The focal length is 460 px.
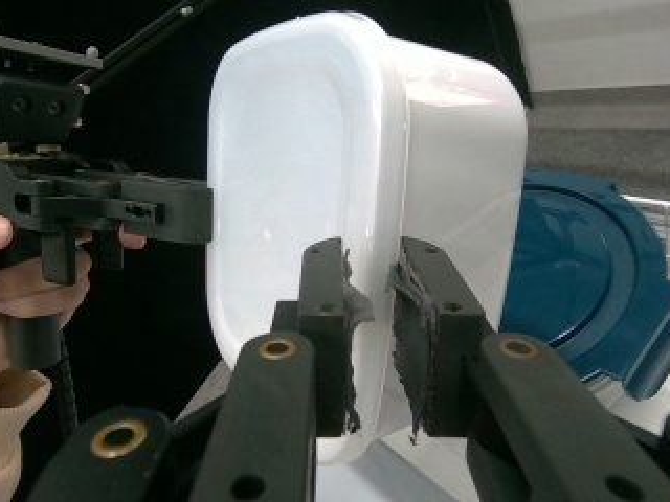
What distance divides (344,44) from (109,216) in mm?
135

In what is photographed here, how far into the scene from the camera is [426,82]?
0.115m

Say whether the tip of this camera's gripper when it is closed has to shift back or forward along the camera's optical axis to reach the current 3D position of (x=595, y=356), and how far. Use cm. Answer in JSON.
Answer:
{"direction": "forward", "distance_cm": 6.7}

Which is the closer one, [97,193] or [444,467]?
[97,193]

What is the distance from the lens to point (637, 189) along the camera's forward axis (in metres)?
1.418

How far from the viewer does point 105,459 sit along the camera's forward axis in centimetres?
5.0

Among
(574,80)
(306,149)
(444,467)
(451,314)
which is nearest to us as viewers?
(451,314)

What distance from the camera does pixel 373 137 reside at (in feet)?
0.317

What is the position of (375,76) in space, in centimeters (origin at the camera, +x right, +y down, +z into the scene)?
(0.9, -3.7, 9.6)

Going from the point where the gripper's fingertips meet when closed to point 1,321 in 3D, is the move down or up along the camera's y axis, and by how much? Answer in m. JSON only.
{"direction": "down", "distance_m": 0.030}

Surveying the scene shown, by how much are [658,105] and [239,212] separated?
191.6 cm

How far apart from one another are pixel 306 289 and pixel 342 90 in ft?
0.173

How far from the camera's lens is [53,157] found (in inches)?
8.67

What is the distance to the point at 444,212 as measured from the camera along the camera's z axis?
12.8 centimetres

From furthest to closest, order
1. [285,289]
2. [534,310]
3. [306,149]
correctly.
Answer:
1. [534,310]
2. [285,289]
3. [306,149]

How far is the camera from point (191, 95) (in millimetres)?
1115

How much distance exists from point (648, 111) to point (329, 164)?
6.284 feet

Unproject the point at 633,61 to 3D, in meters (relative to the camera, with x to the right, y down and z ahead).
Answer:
(1.022, -0.650, 1.552)

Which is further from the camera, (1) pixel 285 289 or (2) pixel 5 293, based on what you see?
(2) pixel 5 293

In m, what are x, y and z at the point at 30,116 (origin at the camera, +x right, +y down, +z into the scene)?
(-0.146, -0.065, 0.216)

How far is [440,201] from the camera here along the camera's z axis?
12.5 centimetres

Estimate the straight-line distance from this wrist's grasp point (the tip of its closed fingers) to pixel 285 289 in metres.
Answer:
0.061

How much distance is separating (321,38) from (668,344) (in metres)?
0.175

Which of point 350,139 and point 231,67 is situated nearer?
point 350,139

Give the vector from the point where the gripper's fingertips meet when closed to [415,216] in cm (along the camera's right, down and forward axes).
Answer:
(1.3, -1.5, 0.4)

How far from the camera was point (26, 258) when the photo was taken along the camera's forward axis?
0.218m

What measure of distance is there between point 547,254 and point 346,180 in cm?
15.5
